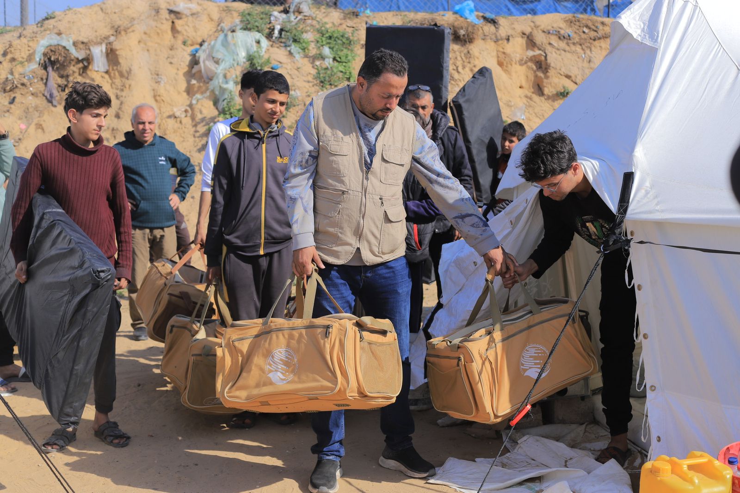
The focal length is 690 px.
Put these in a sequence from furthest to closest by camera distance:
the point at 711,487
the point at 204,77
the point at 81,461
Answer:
the point at 204,77 > the point at 81,461 > the point at 711,487

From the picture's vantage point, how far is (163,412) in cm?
486

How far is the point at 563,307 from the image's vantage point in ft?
12.8

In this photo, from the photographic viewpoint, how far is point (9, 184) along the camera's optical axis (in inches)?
189

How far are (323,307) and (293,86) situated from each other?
32.1ft

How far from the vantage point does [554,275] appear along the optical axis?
477 centimetres

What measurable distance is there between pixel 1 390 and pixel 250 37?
939cm

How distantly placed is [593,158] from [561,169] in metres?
0.31

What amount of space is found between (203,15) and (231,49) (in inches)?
49.4

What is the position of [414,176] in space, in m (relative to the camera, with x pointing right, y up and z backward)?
(0.32, 0.50, -5.02)

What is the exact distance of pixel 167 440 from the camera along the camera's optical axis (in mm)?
4422

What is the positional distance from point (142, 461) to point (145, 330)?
2.82 meters

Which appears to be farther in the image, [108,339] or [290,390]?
[108,339]

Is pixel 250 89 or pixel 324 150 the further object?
pixel 250 89

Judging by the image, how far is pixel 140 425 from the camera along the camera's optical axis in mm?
4656

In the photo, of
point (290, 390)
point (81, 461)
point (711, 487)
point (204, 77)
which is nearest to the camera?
point (711, 487)

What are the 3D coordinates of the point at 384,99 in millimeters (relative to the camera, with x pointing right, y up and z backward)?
(71, 717, -3385)

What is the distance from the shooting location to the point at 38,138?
12.4 m

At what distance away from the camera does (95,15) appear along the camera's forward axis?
13.5 metres

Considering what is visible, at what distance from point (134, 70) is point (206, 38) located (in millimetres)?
1489

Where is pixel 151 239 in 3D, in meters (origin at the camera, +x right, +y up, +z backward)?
(-2.12, 0.07, -6.72)

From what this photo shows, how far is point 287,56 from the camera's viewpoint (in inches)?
520

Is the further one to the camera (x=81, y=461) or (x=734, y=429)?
(x=81, y=461)
